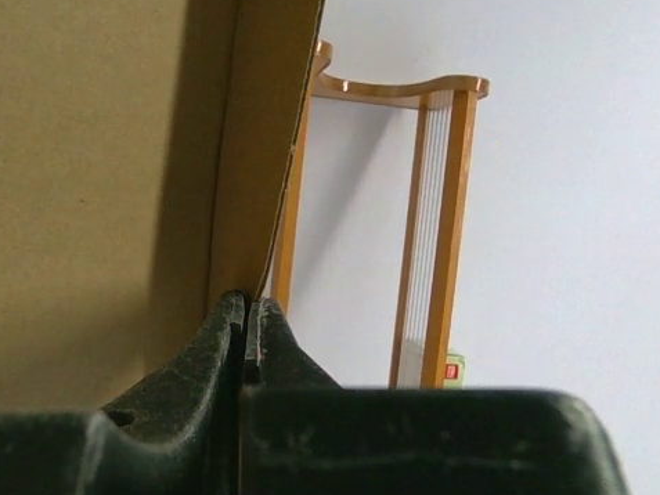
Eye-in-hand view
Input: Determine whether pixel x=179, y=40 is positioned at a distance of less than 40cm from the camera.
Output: Yes.
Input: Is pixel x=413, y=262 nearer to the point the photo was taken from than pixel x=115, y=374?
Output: No.
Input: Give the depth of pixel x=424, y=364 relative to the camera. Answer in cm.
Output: ~49.5cm.
